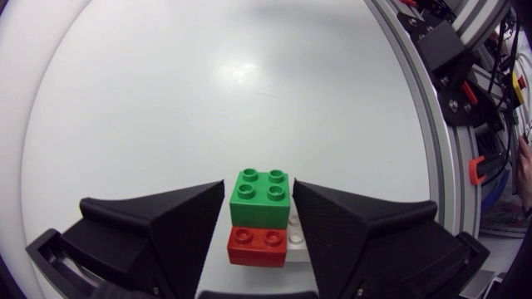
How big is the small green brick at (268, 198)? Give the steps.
True size ≈ 3.8 cm
Edges: (231, 197), (289, 199)
Size in pixels = √((289 - 231)² + (199 - 197)²) = 58 px
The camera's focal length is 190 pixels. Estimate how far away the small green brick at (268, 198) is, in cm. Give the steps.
Distance from the camera = focal length · true size / size in pixels = 190 · 3.8 / 58 = 12.4 cm
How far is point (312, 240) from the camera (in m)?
0.09
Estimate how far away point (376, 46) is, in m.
0.19
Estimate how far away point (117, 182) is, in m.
0.16
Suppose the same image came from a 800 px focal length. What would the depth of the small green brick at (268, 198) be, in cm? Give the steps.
Distance from the camera = focal length · true size / size in pixels = 800 · 3.8 / 58 = 52.4 cm
